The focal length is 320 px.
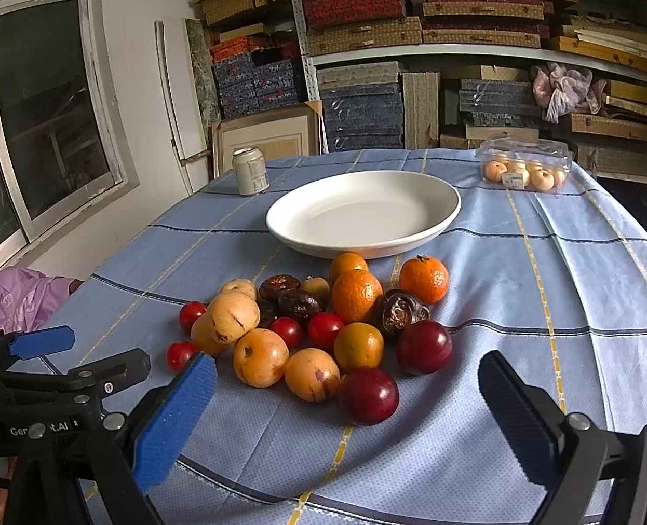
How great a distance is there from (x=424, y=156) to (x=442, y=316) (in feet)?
1.611

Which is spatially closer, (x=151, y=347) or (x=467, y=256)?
(x=151, y=347)

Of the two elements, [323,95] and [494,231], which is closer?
[494,231]

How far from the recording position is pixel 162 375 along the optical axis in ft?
0.833

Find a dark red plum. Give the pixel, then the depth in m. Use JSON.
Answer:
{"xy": [365, 397], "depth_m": 0.179}

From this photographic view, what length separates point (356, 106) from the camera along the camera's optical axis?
137.7 cm

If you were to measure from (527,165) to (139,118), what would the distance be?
1.566 metres

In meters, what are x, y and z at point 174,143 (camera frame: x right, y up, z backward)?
(-0.791, 0.618, -1.465)

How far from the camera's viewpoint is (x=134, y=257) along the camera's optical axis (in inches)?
18.28

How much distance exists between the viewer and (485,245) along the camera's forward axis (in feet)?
1.112

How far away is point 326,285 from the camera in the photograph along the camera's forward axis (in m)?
0.298

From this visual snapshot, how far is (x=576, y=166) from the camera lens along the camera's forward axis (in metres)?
0.493

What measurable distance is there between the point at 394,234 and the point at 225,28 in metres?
1.874

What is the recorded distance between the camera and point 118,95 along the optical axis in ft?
3.610

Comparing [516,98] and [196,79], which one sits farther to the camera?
[196,79]

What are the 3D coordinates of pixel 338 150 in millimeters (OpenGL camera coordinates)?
(69, 562, -1536)

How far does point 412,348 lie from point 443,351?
0.073 feet

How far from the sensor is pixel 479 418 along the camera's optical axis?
6.82 inches
